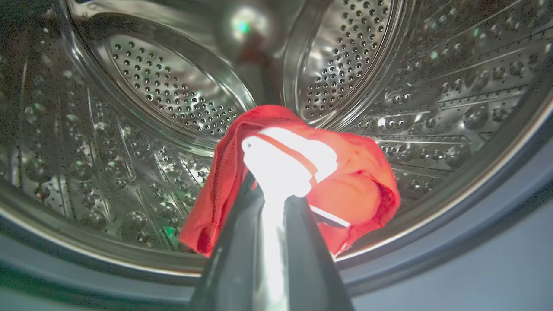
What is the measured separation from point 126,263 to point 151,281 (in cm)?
2.6

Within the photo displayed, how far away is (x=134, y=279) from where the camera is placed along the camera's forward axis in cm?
16.2

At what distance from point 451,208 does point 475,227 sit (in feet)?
0.073

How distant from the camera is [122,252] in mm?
167

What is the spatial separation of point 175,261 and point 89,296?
0.072m

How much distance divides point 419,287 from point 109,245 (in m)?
0.247

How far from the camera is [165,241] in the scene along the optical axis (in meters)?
0.206

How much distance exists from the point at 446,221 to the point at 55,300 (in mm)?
276

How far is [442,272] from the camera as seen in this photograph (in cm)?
15.8

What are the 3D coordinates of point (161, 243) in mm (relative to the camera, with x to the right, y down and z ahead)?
(-110, 91, 202)

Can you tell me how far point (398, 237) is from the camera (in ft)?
0.655

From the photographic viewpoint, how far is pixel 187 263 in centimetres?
19.9

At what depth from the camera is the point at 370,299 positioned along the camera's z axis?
0.179 metres

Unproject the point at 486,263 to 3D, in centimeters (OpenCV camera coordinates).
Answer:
(14.5, 7.9, 13.9)

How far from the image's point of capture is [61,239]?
0.132 metres

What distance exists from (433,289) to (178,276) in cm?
21.2

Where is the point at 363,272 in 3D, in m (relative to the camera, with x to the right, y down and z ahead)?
(0.081, 0.116, 0.197)

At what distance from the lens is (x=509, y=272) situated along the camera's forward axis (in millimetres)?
126
